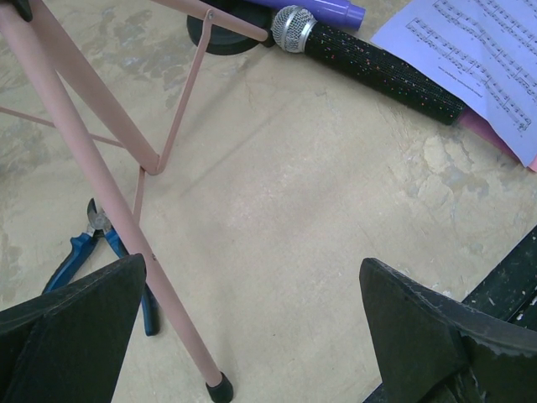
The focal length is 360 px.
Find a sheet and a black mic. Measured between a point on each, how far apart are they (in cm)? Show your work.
Sheet: pixel (520, 54), depth ≈ 40.7 cm
Black mic: pixel (303, 35), depth ≈ 41.0 cm
Offset across the image ≈ 24.8 cm
Depth offset = 41.0 - 40.7 = 0.3 cm
Distance = √(offset across the image² + depth offset²) = √(24.8² + 0.3²) = 24.8 cm
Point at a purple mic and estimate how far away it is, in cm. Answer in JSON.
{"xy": [345, 18], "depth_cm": 42.5}
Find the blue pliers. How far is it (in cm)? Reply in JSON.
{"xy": [101, 230], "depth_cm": 36.6}
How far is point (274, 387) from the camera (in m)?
0.315
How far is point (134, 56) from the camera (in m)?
0.465
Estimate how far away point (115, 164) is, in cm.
40.9
